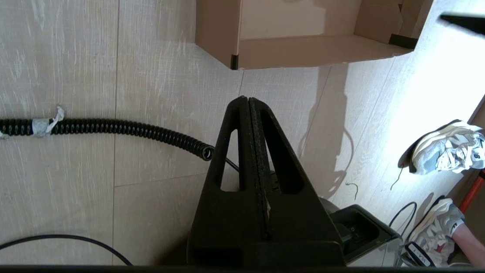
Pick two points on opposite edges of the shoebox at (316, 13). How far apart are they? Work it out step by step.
True size ≈ 33.4 cm
Endpoints: (196, 13), (427, 13)
Size in pixels = 427 - 196 = 231 px
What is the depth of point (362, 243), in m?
0.42
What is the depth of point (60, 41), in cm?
32.9
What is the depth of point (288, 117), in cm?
55.3
